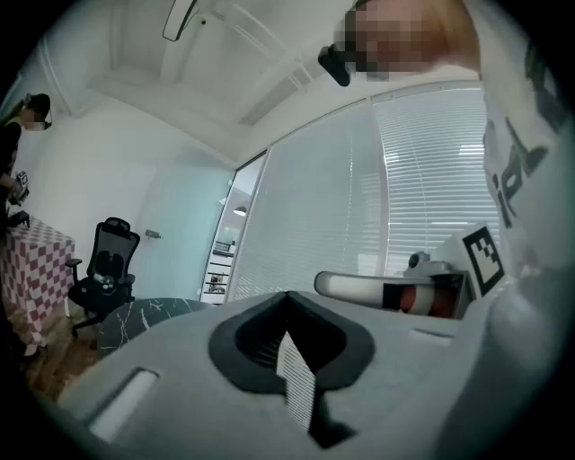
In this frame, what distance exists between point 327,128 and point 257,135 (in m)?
1.518

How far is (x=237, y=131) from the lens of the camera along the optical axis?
215.1 centimetres

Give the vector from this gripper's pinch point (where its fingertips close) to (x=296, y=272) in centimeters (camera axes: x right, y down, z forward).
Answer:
(4.6, 19.8, 62.7)

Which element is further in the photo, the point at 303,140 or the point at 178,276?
the point at 178,276

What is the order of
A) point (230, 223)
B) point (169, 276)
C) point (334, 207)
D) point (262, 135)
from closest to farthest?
point (334, 207), point (169, 276), point (262, 135), point (230, 223)

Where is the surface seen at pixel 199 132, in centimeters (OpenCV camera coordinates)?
(-136.4, -149.3, 164.9)

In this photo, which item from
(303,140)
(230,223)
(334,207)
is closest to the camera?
(334,207)

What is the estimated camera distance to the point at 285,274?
785 millimetres

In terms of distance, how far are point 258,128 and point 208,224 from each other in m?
1.894

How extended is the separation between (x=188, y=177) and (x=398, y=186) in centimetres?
222.8

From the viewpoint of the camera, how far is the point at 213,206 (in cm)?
189.1

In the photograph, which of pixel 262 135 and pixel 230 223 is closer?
pixel 262 135

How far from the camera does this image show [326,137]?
906 millimetres

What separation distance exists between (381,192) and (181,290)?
2412 millimetres

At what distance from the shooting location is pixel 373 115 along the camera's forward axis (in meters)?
0.671

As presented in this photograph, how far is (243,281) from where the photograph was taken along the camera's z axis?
1034 mm

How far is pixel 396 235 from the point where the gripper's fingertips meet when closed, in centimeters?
57.0

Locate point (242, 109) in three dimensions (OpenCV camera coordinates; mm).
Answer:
(-843, -2224, 1993)

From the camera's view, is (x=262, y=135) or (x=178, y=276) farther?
(x=262, y=135)

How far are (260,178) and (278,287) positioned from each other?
42.55 inches

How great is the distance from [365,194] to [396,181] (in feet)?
0.541

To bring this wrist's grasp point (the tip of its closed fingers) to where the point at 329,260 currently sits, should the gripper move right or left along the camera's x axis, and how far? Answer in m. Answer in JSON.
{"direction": "right", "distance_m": 0.198}

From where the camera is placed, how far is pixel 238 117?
2.143m

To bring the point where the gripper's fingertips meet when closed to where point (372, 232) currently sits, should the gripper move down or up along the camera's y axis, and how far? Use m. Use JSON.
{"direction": "up", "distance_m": 0.034}

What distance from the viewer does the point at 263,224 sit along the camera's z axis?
3.533 ft

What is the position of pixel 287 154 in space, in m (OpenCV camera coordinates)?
(-0.002, -0.679, 1.176)

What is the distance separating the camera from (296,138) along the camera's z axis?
1162 mm
